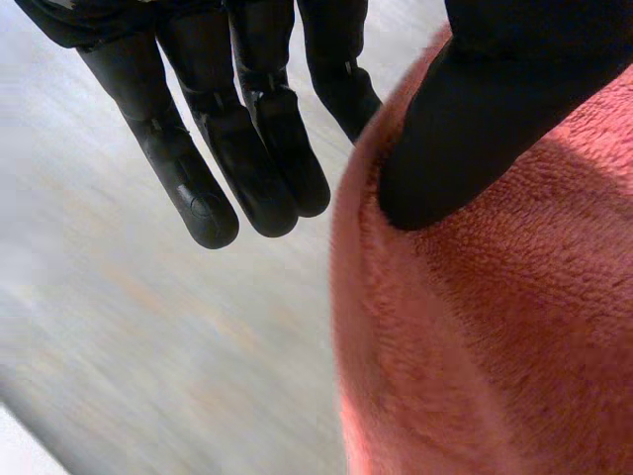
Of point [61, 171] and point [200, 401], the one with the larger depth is point [61, 171].
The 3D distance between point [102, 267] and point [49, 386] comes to 17.2 cm.
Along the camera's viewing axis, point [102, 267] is 55.7 cm out.
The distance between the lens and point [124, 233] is 56.6 cm.
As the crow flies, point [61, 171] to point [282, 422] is 49.8 cm.
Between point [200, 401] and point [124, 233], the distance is 26.4 cm.
